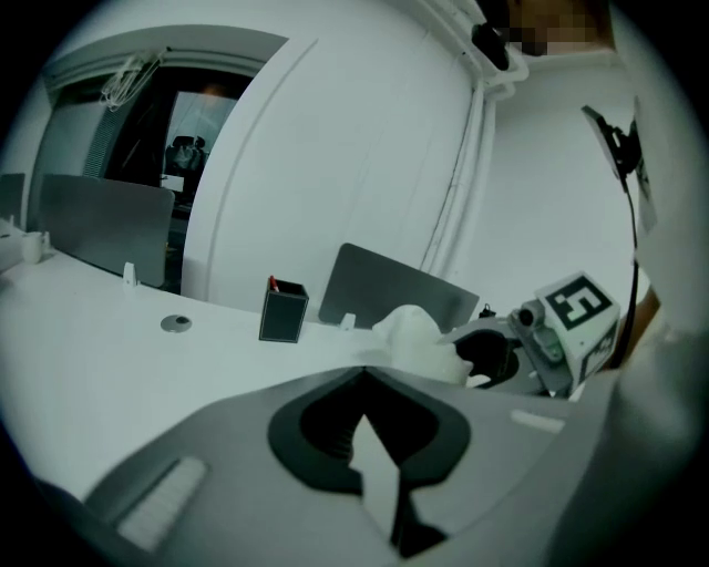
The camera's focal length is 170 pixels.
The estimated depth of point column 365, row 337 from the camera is 501 millimetres.
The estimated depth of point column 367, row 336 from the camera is 513 millimetres.
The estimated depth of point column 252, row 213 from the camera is 486 millimetres.
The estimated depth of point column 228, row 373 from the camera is 207 millimetres.
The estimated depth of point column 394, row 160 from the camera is 644 millimetres.
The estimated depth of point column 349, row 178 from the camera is 594 millimetres.
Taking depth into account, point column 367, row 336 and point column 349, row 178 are 587 millimetres apart.
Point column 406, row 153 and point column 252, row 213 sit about 716 millimetres from each other.
